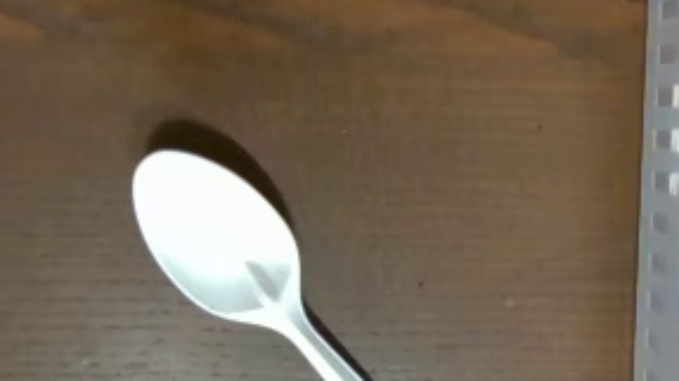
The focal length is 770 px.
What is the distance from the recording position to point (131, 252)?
9.67 inches

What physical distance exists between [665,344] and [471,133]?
0.095 m

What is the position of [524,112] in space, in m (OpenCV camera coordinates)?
(0.062, -0.026, 0.254)

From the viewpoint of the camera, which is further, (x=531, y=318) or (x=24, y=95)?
(x=531, y=318)

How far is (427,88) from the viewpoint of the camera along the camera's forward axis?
0.250m

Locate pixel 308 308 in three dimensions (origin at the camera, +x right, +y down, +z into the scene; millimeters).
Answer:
(-10, 39, 253)

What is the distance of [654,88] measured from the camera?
9.93 inches

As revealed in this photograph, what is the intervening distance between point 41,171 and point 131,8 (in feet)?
0.185

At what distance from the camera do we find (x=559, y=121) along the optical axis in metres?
0.256

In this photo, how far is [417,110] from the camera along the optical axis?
250mm

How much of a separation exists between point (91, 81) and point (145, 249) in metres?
0.054

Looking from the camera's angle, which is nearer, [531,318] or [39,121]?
[39,121]

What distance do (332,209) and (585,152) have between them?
8.8cm

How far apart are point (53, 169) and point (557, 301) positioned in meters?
0.170

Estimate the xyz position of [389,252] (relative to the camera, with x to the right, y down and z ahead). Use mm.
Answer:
(17, 20, 254)

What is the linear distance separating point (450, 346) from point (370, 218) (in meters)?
0.053

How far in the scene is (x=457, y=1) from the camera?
9.77 inches

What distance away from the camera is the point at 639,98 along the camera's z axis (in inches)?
10.17

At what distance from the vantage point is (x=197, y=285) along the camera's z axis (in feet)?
0.783

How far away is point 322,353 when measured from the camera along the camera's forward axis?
252 mm
